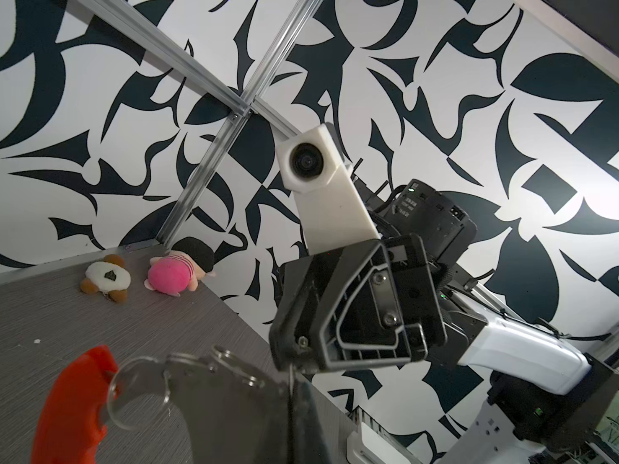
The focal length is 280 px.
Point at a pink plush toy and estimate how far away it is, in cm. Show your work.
Position in the image: (176, 271)
Endpoints: (149, 289), (211, 250)
Size in the image = √((211 − 149)² + (289 − 250)²) = 73 px
Real size ≈ 17.2 cm
Distance from the camera = focal length × real size / size in the image = 280 × 17.2 / 73 = 66.0 cm
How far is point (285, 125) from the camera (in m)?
0.722
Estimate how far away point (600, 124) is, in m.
0.600
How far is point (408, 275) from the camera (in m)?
0.169
